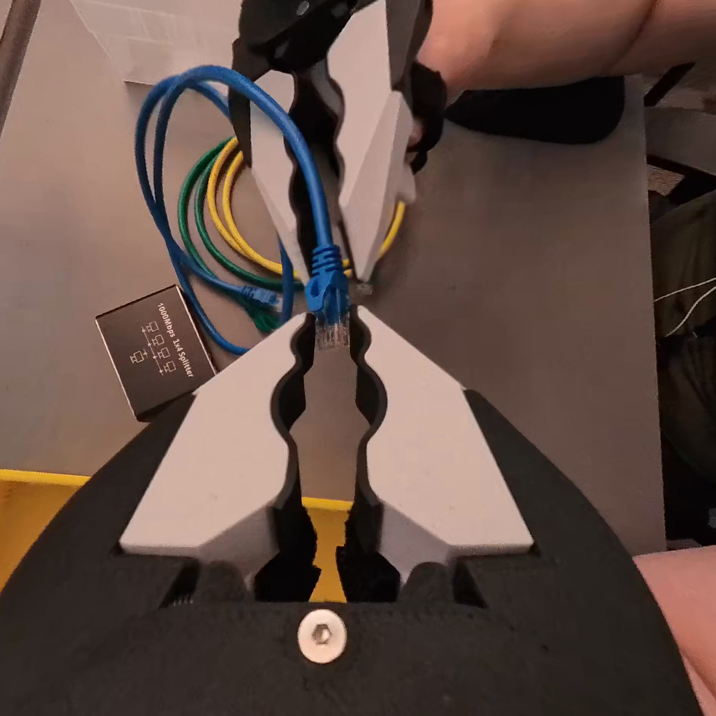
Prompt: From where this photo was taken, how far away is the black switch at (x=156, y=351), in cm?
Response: About 28.6 cm.

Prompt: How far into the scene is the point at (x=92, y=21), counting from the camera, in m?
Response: 0.288 m, roughly.

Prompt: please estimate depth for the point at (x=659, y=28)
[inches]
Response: It's 13.0 in away.

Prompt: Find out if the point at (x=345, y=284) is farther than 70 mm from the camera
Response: yep

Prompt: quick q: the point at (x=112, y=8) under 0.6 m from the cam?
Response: yep

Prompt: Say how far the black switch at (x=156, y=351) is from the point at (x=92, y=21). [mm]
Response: approx 250 mm

